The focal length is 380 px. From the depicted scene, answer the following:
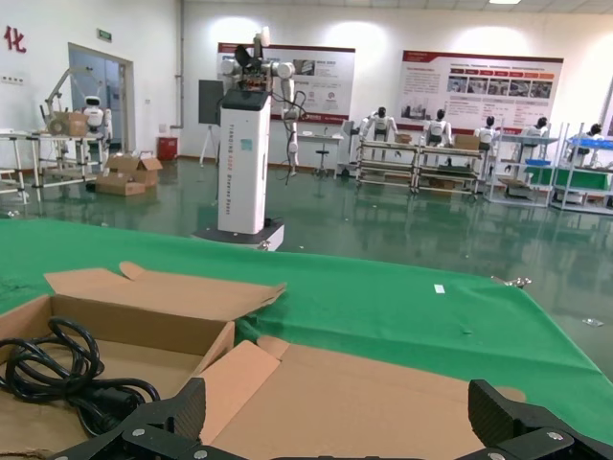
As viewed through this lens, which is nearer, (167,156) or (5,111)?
(5,111)

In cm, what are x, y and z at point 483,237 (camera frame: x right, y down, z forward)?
(186.8, 5.4, 400.1)

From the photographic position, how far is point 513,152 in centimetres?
595.5

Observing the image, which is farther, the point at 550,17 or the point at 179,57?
the point at 179,57

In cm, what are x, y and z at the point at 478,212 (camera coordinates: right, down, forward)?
(228.1, -26.7, 502.2)

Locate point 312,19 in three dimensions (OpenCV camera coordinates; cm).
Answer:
(6.9, -356.7, 625.7)

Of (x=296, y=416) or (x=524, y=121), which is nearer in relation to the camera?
(x=296, y=416)

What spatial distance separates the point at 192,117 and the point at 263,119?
504.5cm

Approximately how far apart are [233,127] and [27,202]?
290.6cm

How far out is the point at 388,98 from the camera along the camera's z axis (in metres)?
6.423

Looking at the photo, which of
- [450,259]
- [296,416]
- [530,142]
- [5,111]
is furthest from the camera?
[530,142]

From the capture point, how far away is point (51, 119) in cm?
452.4

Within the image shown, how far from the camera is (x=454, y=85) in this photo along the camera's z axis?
6.203 meters

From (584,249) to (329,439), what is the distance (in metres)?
4.503

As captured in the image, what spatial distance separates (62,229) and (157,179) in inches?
193.66

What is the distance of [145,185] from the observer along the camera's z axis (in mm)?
4979

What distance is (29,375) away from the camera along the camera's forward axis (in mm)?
370

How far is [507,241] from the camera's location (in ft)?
12.954

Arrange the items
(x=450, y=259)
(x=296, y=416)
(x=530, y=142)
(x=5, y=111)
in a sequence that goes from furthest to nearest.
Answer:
1. (x=530, y=142)
2. (x=5, y=111)
3. (x=450, y=259)
4. (x=296, y=416)

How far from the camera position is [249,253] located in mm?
818

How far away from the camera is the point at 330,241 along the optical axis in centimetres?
357.4

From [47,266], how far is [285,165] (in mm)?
6003

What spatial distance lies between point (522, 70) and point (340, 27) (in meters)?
3.053
